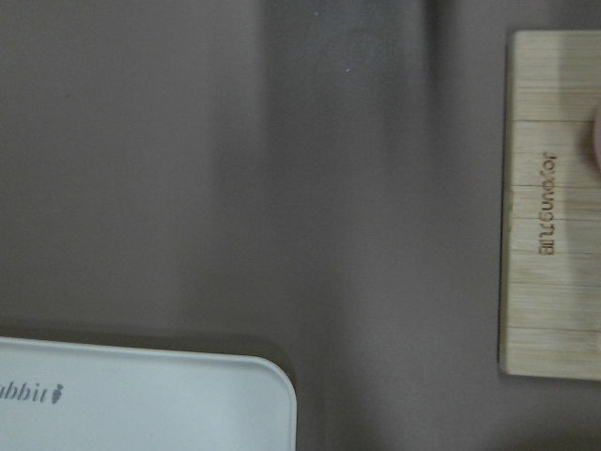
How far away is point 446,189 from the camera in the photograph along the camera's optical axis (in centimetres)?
31.3

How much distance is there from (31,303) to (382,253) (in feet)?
0.928

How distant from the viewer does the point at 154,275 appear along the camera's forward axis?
338mm

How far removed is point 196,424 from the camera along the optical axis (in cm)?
32.9

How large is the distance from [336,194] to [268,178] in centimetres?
5.3

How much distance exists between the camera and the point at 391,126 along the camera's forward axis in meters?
0.318

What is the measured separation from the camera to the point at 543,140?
0.299 metres

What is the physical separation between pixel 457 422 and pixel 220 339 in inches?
7.24

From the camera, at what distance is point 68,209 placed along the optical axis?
0.346 meters

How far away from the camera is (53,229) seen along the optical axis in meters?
0.348

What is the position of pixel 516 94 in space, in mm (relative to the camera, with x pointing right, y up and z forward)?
(149, 90, 301)

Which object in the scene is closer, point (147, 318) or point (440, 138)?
point (440, 138)

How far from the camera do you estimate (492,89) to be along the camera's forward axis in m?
0.310

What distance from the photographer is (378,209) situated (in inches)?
12.54

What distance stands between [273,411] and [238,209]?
0.153 metres

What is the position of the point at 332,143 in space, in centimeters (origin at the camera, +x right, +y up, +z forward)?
(2.3, 6.0, 32.2)

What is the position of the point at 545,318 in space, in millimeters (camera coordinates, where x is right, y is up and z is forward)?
(168, -65, 299)

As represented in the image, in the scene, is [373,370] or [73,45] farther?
[73,45]

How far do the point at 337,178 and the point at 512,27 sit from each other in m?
0.163

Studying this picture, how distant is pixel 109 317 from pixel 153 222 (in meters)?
0.083

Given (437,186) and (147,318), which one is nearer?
(437,186)
